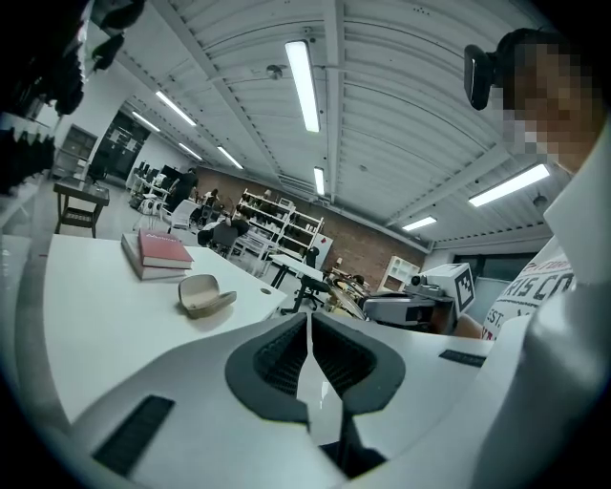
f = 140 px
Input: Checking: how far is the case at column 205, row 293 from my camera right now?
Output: 15.3 inches
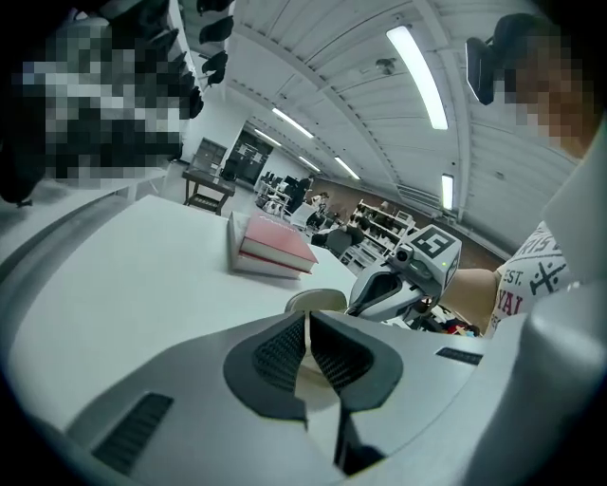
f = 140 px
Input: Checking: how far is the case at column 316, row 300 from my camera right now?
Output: 8.9 inches
